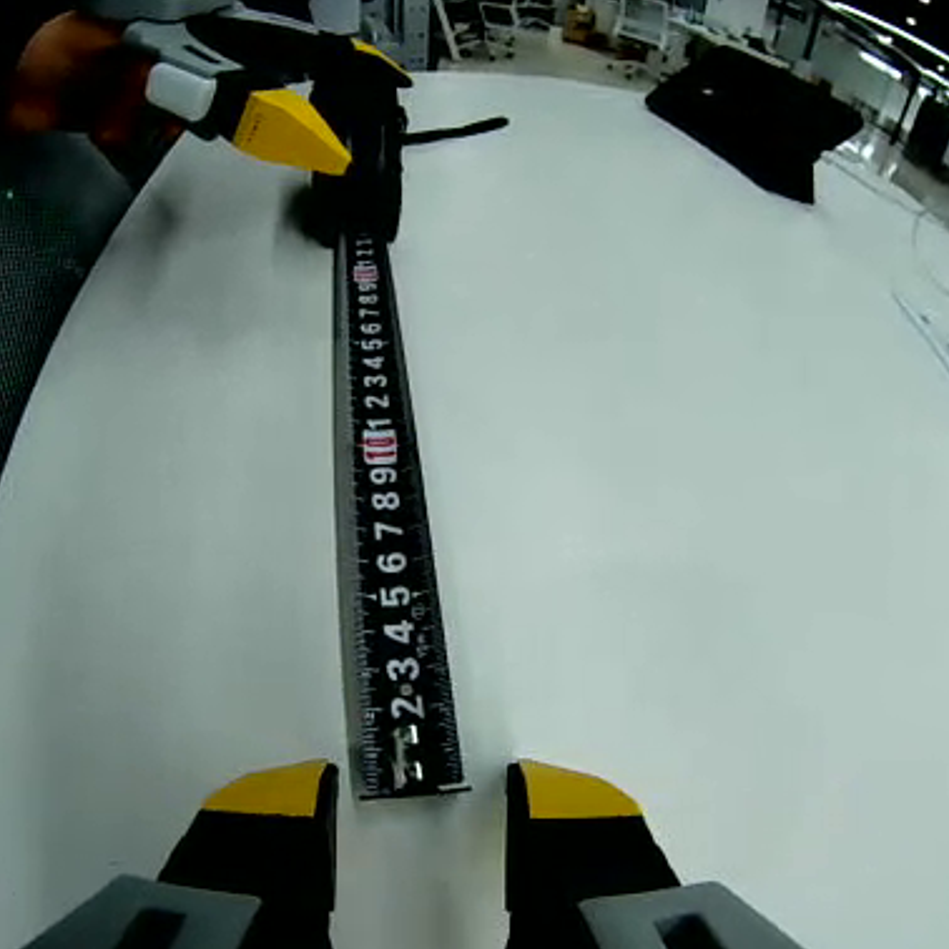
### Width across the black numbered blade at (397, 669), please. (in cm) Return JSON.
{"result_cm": 2.5}

